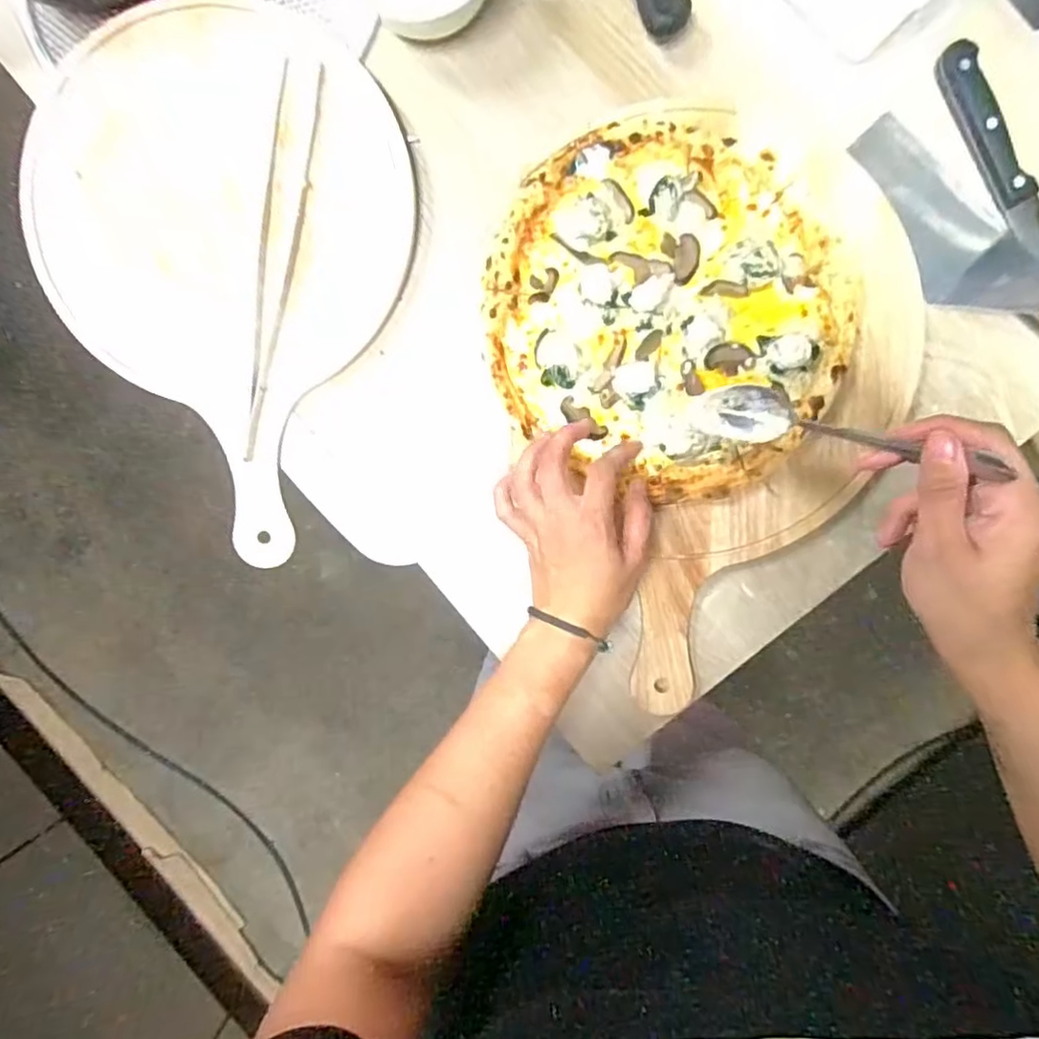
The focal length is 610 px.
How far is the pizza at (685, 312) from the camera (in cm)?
45.0
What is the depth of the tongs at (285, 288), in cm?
46.9
